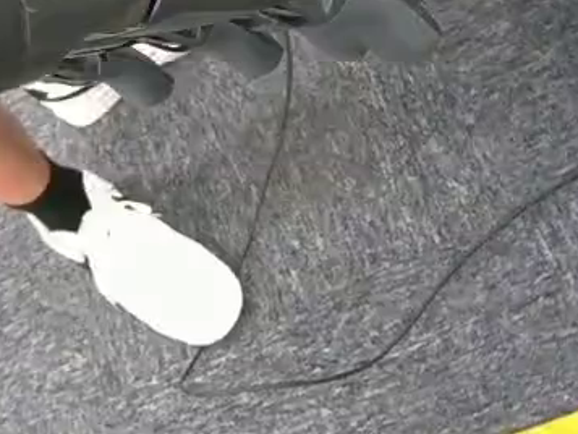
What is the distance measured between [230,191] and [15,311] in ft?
1.005

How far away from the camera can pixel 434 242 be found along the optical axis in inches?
25.93

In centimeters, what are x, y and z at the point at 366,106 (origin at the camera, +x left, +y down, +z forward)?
(-7.7, -11.2, 72.4)

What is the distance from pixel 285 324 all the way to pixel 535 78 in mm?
327

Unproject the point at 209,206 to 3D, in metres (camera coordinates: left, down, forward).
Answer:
(0.087, -0.011, 0.758)

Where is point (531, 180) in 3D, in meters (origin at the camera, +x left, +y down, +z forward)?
(-0.213, -0.032, 0.643)

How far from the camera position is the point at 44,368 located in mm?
777

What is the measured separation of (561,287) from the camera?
0.609m

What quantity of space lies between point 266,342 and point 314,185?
0.541ft

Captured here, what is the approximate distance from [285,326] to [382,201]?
0.501ft

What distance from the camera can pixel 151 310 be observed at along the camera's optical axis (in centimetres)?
71.0

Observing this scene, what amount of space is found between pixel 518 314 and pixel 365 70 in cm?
28.9

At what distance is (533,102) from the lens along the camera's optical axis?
663mm

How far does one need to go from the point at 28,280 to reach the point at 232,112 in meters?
0.319

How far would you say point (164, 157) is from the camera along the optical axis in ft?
2.624

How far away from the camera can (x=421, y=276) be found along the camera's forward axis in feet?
2.146

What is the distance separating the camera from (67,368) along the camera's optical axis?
0.767 metres

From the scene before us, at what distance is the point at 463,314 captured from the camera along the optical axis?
0.631m
